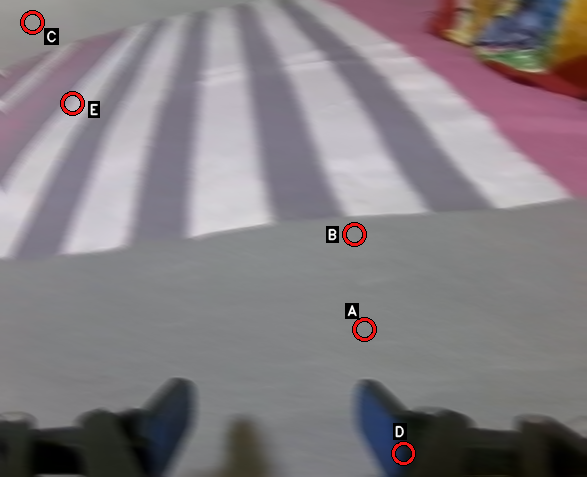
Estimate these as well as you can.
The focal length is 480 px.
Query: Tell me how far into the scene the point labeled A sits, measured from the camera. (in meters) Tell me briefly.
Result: Maybe 0.24 m.
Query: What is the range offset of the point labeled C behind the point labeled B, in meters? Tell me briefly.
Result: Depth difference is 1.30 m.
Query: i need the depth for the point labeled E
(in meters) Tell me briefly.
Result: Estimated at 0.63 m.
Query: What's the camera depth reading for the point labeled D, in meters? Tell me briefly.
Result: I'd estimate 0.09 m.
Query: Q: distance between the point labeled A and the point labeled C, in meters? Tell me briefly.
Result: My estimate is 1.99 m.
